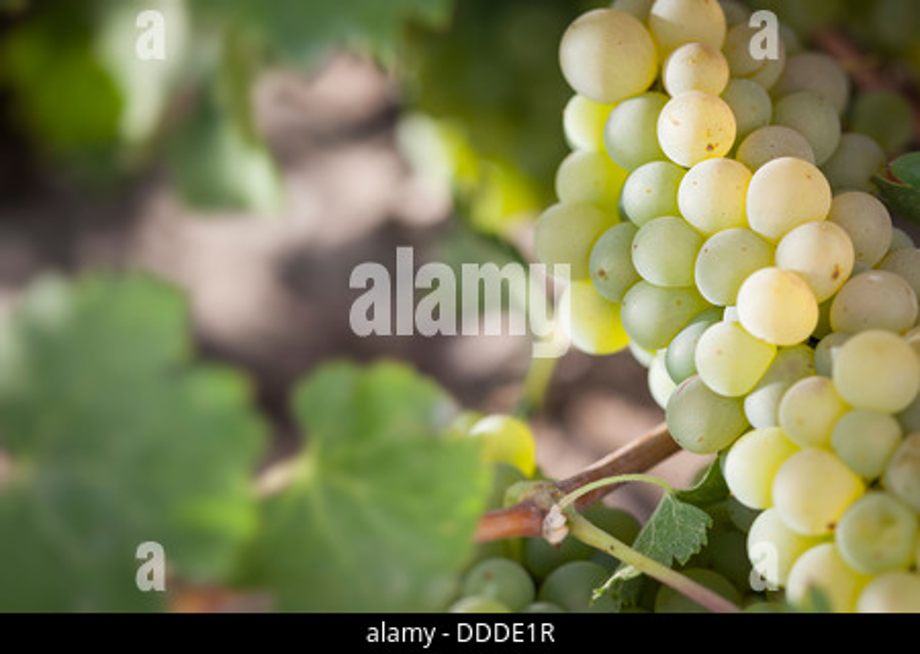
Estimate the camera's range to the pale yellow grape at pixel (608, 56).
27.5 cm
What distance separates the grape stem at pixel (585, 479) from the camera?
27.4 cm
Which is closer to the camera if you compare the surface at (182, 391) and the surface at (753, 37)?
the surface at (182, 391)
Estimate the camera's range to the surface at (15, 407).
24.1 cm
From where this photo was taken, how far away is the surface at (393, 546)?
25.5 cm
Based on this photo, what's the distance between the surface at (393, 546) and the pale yellow grape at pixel (608, 56)?
9.1 cm
